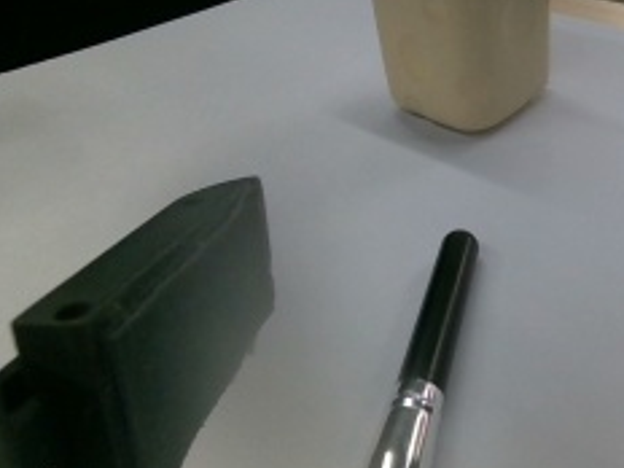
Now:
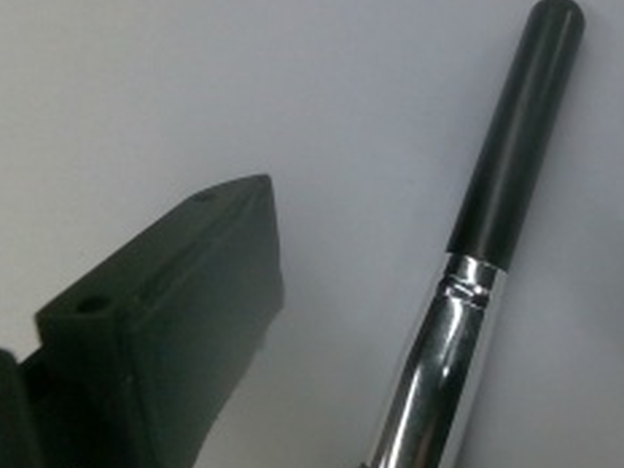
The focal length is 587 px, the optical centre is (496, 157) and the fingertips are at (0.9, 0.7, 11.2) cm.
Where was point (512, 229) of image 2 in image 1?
[446, 366]
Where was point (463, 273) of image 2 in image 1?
[414, 391]
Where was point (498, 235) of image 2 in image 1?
[440, 365]
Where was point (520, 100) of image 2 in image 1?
[444, 277]
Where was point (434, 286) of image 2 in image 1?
[389, 403]
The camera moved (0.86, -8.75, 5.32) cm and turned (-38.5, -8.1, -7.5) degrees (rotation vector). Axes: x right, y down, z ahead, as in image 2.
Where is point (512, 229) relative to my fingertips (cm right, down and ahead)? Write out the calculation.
Match in image 1: (446, 366)
Lens distortion: small
With the camera's turn undone = (446, 366) rotated by (38.5, 8.1, 7.5) degrees = (532, -46)
Disparity in y = -46 - 229 = -275 px
Pixels from centre = -46 - 157 = -203 px
Depth = (focal length * move down - pixels from centre * move ahead) / disparity = (587 * (-8.75) - (-203) * 5.32) / (-275) = (-5136.25 - (-1079.96)) / (-275) = -4056.29 / (-275) = 14.8 cm
Right of the camera = (x - centre x) * depth / focal length = (512 - 496) * 14.8 / 587 = 0.4 cm
Down from the camera = (y - centre y) * depth / focal length = (229 - 157) * 14.8 / 587 = 1.8 cm
Offset = (right, down, depth) - fingertips = (0.4, 1.8, 14.8) - (0.9, 0.7, 11.2) = (-0.5, 1.1, 3.6) cm
Between the fingers? no
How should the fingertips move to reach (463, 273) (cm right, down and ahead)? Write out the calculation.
Match in image 1: (414, 391)
Lens distortion: small
With the camera's turn undone = (414, 391) rotated by (38.5, 8.1, 7.5) degrees = (499, -27)
Disparity in y = -27 - 273 = -300 px
Pixels from centre = -27 - 157 = -184 px
Depth = (focal length * move down - pixels from centre * move ahead) / disparity = (587 * (-8.75) - (-184) * 5.32) / (-300) = (-5136.25 - (-978.88)) / (-300) = -4157.37 / (-300) = 13.9 cm
Right of the camera = (x - centre x) * depth / focal length = (463 - 496) * 13.9 / 587 = -0.8 cm
Down from the camera = (y - centre y) * depth / focal length = (273 - 157) * 13.9 / 587 = 2.7 cm
Offset = (right, down, depth) - fingertips = (-0.8, 2.7, 13.9) - (0.9, 0.7, 11.2) = (-1.7, 2.0, 2.7) cm
Between the fingers? no
